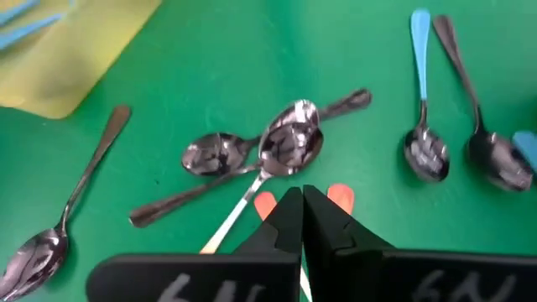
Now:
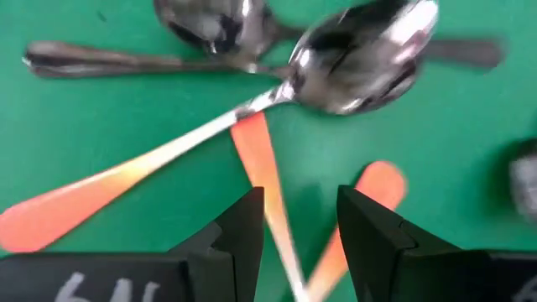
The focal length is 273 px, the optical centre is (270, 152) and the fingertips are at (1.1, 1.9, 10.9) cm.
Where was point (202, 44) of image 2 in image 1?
[213, 173]
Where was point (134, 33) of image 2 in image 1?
[176, 182]
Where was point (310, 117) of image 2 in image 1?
[283, 180]
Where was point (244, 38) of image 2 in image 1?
[230, 159]
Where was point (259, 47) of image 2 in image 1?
[240, 159]
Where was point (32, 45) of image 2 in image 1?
[131, 213]
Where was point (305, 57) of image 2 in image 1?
[264, 154]
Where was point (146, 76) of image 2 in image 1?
[190, 202]
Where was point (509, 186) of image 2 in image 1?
[408, 162]
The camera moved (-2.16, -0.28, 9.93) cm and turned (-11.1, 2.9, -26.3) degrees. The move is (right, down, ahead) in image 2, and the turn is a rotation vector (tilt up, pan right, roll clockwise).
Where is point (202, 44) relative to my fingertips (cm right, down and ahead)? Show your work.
Match in image 1: (213, 173)
Lens distortion: small
Corrected for the turn = (213, 173) rotated by (11.1, -2.9, 26.3) degrees = (207, 90)
Disparity in y = 90 - 44 = 46 px
Pixels from centre = 90 - 152 = -62 px
Depth = (focal length · move down - pixels from centre · move ahead) / disparity = (273 · (-0.28) - (-62) · 9.93) / 46 = (-76.44 - (-615.66)) / 46 = 539.22 / 46 = 11.7 cm
Right of the camera = (x - centre x) · depth / focal length = (202 - 270) · 11.7 / 273 = -2.9 cm
Down from the camera = (y - centre y) · depth / focal length = (44 - 152) · 11.7 / 273 = -4.6 cm
Offset = (right, down, depth) - fingertips = (-2.9, -4.6, 11.7) - (1.1, 1.9, 10.9) = (-4.0, -6.5, 0.8) cm
Between the fingers? no
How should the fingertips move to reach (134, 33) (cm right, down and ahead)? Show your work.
Match in image 1: (176, 182)
Lens distortion: small
Corrected for the turn = (176, 182) rotated by (11.1, -2.9, 26.3) degrees = (168, 81)
Disparity in y = 81 - 33 = 48 px
Pixels from centre = 81 - 152 = -71 px
Depth = (focal length · move down - pixels from centre · move ahead) / disparity = (273 · (-0.28) - (-71) · 9.93) / 48 = (-76.44 - (-705.03)) / 48 = 628.59 / 48 = 13.1 cm
Right of the camera = (x - centre x) · depth / focal length = (134 - 270) · 13.1 / 273 = -6.5 cm
Down from the camera = (y - centre y) · depth / focal length = (33 - 152) · 13.1 / 273 = -5.7 cm
Offset = (right, down, depth) - fingertips = (-6.5, -5.7, 13.1) - (1.1, 1.9, 10.9) = (-7.6, -7.6, 2.2) cm
Between the fingers? no
